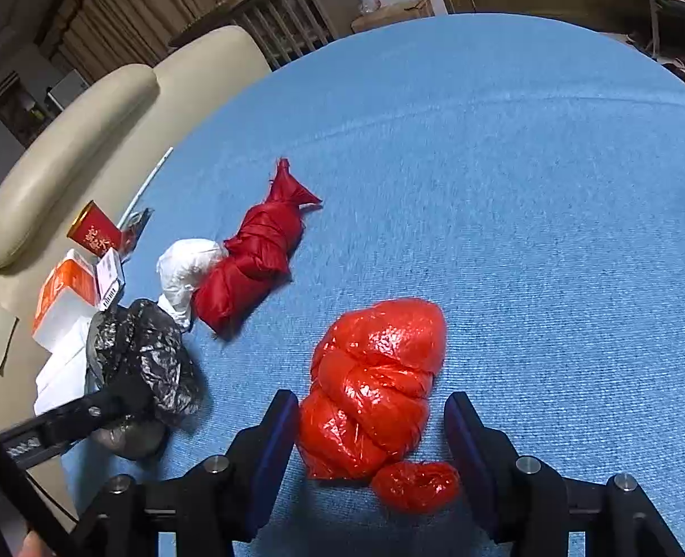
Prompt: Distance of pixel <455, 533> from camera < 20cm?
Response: yes

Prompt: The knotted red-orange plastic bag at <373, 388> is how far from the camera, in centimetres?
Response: 11.3cm

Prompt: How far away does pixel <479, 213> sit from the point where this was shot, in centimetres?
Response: 17.8cm

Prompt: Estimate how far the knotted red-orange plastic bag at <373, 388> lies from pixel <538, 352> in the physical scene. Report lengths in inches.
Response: 2.8in

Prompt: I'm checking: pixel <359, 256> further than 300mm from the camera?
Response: no

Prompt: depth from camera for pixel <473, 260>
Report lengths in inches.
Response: 6.4in

